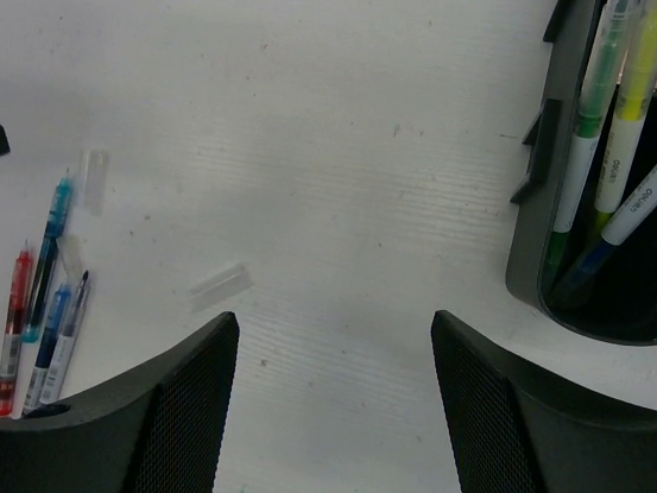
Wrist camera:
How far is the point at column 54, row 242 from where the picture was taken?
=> 32.4 centimetres.
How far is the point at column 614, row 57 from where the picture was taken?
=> 14.5 centimetres.
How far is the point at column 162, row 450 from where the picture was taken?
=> 8.7 centimetres.
